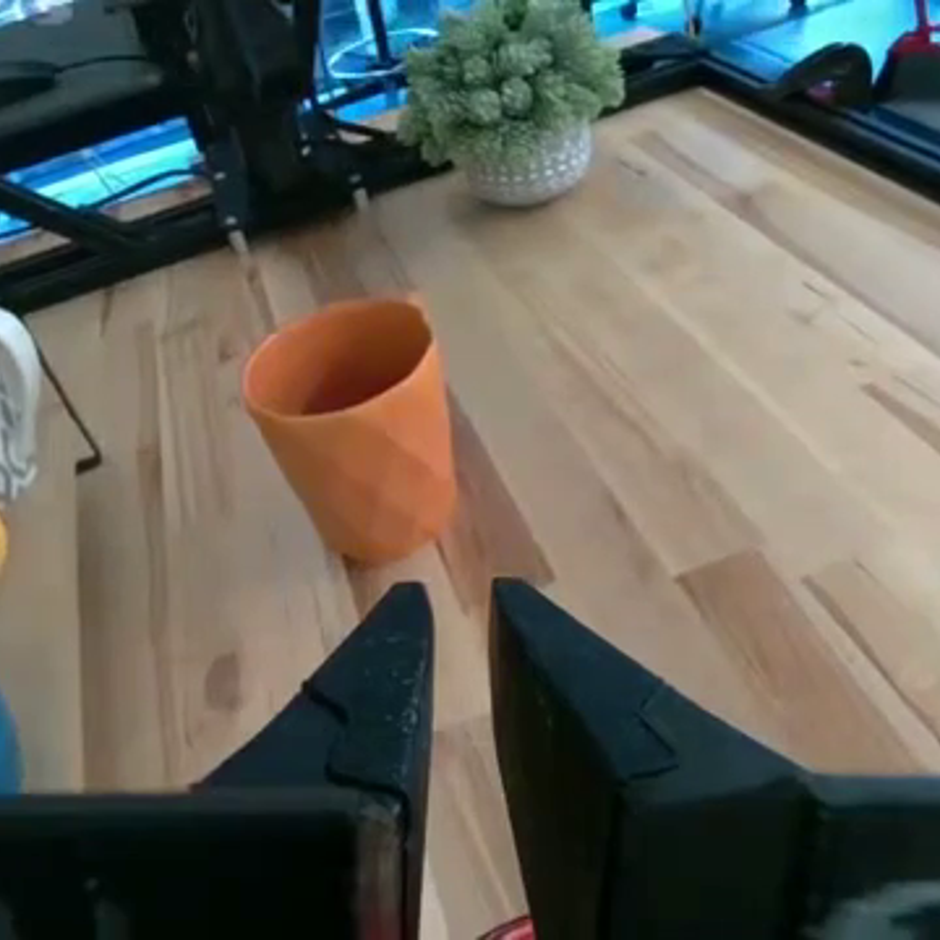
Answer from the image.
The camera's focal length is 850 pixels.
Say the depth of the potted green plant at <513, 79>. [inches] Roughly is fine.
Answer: 22in or so.
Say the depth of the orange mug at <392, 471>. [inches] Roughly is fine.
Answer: 14in or so.
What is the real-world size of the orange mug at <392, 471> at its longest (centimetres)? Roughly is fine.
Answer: Best guess, 12cm.
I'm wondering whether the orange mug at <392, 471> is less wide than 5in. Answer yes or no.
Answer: yes
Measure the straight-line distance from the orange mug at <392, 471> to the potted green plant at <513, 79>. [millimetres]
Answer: About 323mm.
